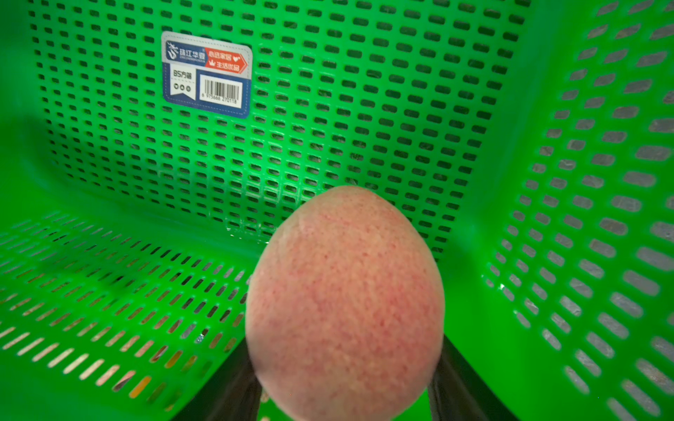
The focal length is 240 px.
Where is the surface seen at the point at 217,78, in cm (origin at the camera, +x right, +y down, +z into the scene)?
(-6.9, -6.6, 13.2)

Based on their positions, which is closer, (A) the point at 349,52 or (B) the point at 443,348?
(B) the point at 443,348

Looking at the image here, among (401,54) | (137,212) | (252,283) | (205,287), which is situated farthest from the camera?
(137,212)

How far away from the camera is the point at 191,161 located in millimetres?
148

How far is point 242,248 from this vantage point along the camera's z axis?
0.517ft

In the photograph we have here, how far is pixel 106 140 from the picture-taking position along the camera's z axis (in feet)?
0.505

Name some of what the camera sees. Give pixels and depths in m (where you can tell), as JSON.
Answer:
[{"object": "basket", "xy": [364, 127], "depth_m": 0.128}, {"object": "pink peach", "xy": [344, 302]}]

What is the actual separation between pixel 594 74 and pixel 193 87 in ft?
0.620

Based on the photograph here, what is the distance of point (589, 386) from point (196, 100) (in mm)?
207

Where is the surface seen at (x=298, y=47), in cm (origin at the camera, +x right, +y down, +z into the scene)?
(-2.2, -7.6, 12.2)

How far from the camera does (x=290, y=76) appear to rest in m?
0.126

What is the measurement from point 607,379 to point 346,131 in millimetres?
131

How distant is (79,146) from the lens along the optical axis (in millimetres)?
158

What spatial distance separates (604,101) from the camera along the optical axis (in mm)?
86

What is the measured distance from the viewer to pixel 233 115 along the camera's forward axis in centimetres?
13.6

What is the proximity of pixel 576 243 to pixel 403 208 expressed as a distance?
0.237 ft

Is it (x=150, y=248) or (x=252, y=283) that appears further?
(x=150, y=248)

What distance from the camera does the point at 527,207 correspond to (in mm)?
110
